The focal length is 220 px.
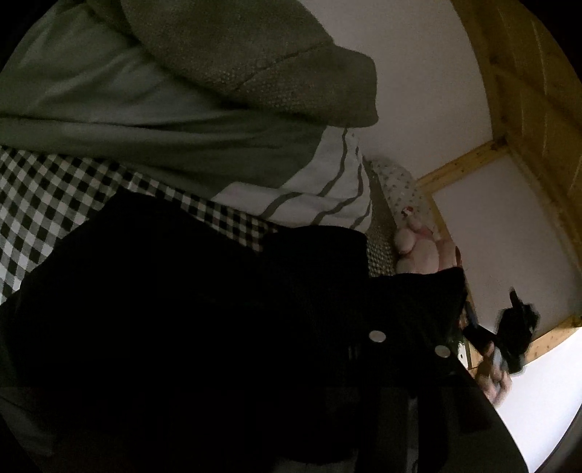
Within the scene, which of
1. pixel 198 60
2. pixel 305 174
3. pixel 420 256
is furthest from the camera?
pixel 420 256

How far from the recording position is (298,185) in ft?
0.753

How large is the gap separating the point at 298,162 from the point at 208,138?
95 mm

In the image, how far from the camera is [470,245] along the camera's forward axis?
3.053 feet

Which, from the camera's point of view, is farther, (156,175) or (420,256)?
(420,256)

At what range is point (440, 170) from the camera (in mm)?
1110

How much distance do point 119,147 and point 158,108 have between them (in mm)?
42

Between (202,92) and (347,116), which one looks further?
(347,116)

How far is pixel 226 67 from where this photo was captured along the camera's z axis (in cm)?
12.0

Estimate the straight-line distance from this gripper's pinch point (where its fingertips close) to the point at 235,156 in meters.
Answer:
0.130

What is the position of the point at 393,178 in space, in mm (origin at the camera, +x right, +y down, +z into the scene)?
(541, -324, 1022)

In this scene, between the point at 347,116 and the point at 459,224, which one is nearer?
the point at 347,116

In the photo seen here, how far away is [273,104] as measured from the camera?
0.156 metres

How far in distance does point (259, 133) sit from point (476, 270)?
125.7cm

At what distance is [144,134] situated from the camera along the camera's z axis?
0.130 meters

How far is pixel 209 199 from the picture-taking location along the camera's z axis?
19.7 cm

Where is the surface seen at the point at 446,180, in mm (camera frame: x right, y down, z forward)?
(998, -382, 1100)

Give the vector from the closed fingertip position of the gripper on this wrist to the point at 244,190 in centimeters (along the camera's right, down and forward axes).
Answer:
(-4.0, -8.3, 7.7)

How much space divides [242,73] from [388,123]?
101.9cm

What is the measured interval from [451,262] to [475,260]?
1.594ft

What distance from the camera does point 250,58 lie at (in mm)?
121

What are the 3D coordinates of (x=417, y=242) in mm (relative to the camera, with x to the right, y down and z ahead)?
(458, 4, 693)

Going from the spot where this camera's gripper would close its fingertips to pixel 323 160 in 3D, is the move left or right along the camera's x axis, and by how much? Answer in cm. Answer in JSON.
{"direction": "right", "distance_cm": 4.0}

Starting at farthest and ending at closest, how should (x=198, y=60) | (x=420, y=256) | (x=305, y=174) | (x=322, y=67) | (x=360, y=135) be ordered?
(x=360, y=135) → (x=420, y=256) → (x=305, y=174) → (x=322, y=67) → (x=198, y=60)

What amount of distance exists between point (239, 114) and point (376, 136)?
1011 mm

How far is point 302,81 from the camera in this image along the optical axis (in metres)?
0.151
